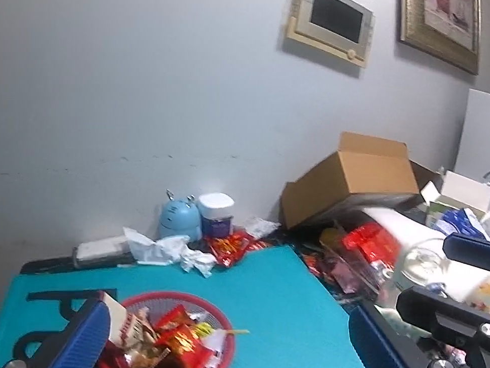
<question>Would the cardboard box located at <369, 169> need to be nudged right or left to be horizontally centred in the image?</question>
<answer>left</answer>
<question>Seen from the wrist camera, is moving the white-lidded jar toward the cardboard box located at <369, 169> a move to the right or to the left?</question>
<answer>right</answer>
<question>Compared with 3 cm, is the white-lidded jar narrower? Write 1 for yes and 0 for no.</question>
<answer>0</answer>
